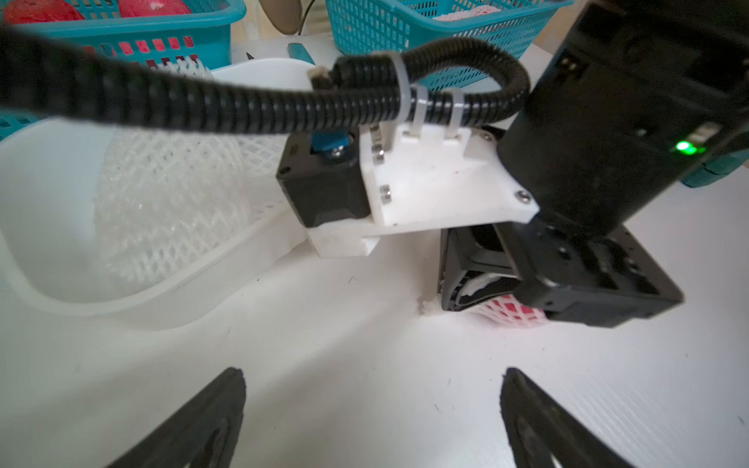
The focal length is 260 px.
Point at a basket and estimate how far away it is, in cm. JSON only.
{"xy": [373, 25], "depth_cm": 32.8}
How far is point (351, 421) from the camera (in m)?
0.160
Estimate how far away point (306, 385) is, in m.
0.167
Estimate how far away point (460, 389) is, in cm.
17.7
